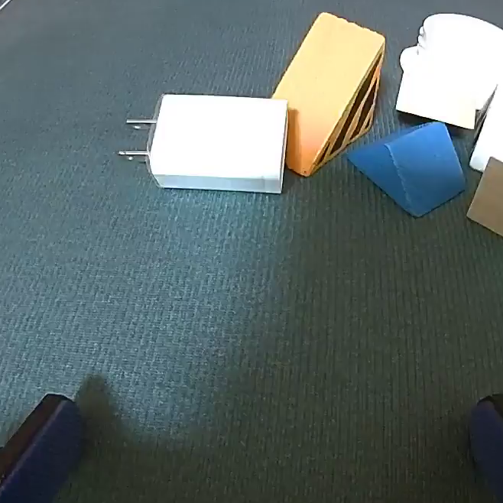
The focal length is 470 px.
Could a parallel gripper set to 0.7 inches close around the white charger at 205,140?

No.

Depth of the white charger at 205,140 from the viewer? Measure in inches. No need to be exact.

5 inches.

Tell me the distance from the viewpoint to the orange block at 328,85. Measure in inches. No need to be exact.

6 inches.

